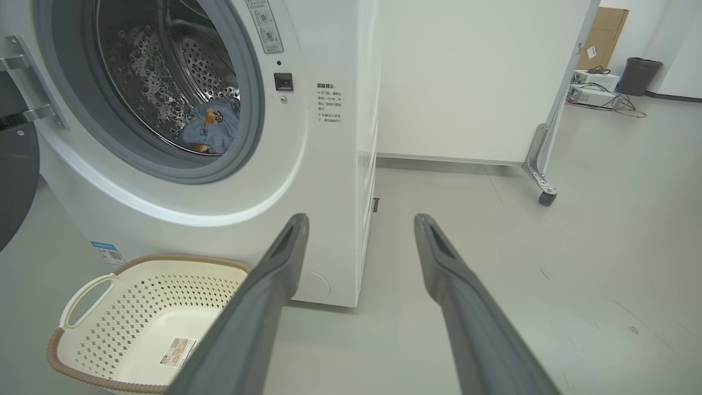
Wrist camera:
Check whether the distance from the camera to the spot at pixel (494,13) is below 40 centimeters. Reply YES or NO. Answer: NO.
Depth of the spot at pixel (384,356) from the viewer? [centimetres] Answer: ~51.3 centimeters.
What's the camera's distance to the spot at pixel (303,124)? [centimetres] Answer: ~35.5 centimeters.
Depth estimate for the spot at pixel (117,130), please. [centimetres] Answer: ~44.0 centimeters.
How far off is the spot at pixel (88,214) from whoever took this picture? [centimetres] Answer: ~50.1 centimeters.
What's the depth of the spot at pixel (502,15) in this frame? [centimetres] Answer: ~72.0 centimeters.
